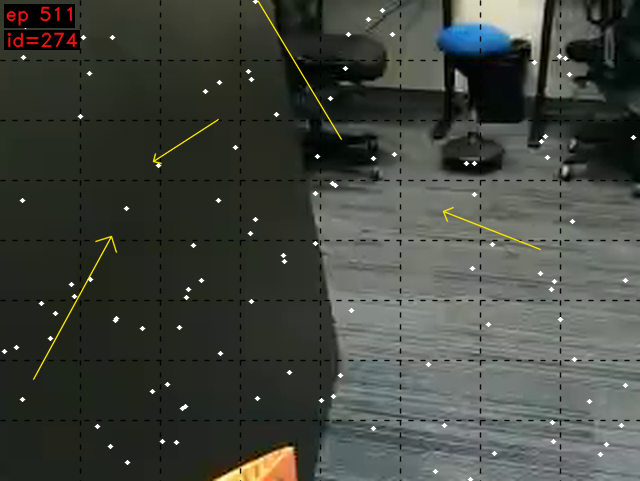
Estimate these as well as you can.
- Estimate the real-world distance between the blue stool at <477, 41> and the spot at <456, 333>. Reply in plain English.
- It comes to 1.36 m.
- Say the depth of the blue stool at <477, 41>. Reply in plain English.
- Roughly 2.25 m from the viewpoint.
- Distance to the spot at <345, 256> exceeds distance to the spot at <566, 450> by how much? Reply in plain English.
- The spot at <345, 256> is 0.93 m farther back.
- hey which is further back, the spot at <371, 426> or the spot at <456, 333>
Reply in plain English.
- My answer is the spot at <456, 333>.
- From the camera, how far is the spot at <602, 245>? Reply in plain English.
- Somewhere near 1.80 m.
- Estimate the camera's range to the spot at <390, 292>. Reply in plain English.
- Roughly 1.75 m from the viewpoint.
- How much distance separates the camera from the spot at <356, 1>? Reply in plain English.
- The depth is 3.40 m.
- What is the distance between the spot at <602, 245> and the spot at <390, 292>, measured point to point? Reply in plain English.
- My estimate is 0.86 m.
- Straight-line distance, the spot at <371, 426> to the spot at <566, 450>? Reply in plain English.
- About 0.50 m.
